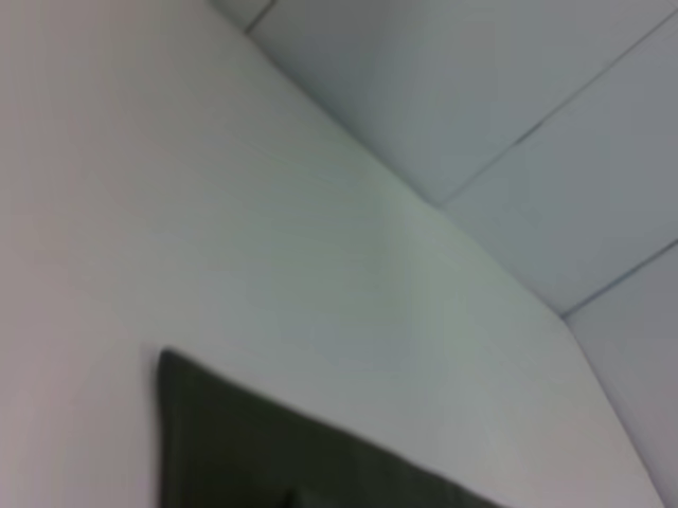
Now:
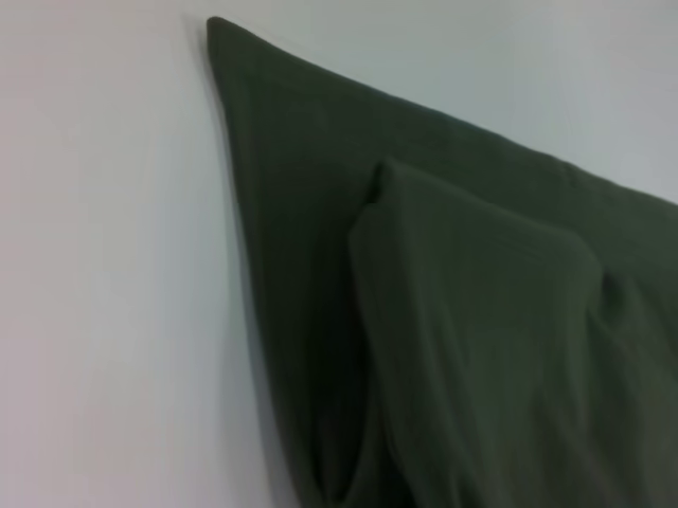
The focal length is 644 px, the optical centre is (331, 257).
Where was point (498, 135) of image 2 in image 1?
[396, 457]
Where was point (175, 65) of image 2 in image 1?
[127, 390]
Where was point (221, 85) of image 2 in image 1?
[164, 409]
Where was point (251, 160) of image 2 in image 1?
[179, 485]
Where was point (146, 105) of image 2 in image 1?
[96, 430]
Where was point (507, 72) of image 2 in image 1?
[406, 393]
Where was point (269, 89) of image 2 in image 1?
[204, 413]
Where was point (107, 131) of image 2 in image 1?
[58, 458]
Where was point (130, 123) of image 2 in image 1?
[80, 449]
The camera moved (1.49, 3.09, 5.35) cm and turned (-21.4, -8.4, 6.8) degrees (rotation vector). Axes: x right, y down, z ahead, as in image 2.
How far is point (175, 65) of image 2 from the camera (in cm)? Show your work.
In image 1: (127, 390)
Lens distortion: small
With the camera's turn undone = (127, 390) rotated by (21.4, 8.4, -6.8) degrees = (232, 163)
Disparity in y = 163 - 65 = 98 px
Pixels from centre = 163 - 257 = -94 px
Depth = (focal length · move down - pixels from centre · move ahead) / disparity = (644 · 3.09 - (-94) · 5.35) / 98 = (1989.96 - (-502.9)) / 98 = 2492.86 / 98 = 25.4 cm
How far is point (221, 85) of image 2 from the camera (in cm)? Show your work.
In image 1: (164, 409)
Lens distortion: small
With the camera's turn undone = (164, 409) rotated by (21.4, 8.4, -6.8) degrees = (269, 177)
Disparity in y = 177 - 85 = 92 px
Pixels from centre = 177 - 257 = -80 px
Depth = (focal length · move down - pixels from centre · move ahead) / disparity = (644 · 3.09 - (-80) · 5.35) / 92 = (1989.96 - (-428)) / 92 = 2417.96 / 92 = 26.3 cm
